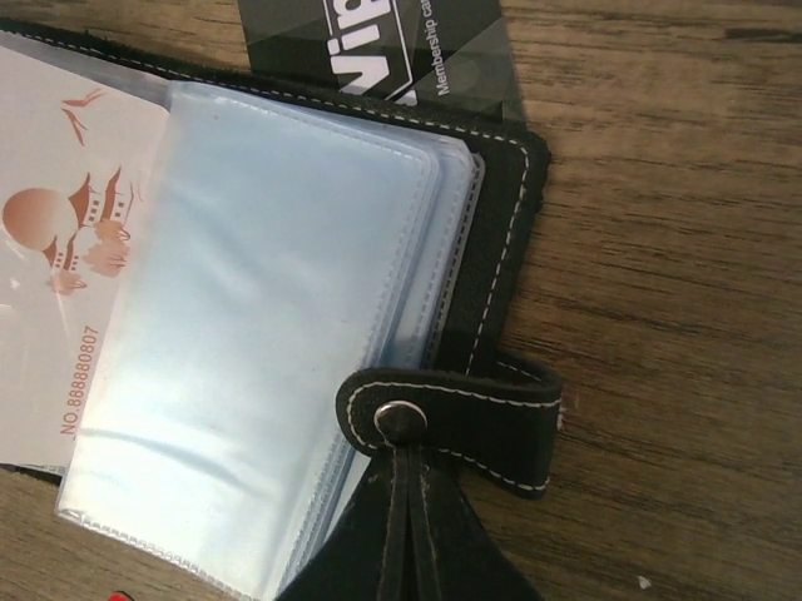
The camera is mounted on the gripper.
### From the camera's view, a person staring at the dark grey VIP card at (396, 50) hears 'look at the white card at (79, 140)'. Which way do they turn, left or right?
Left.

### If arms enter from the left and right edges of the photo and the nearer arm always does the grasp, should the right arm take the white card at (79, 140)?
No.

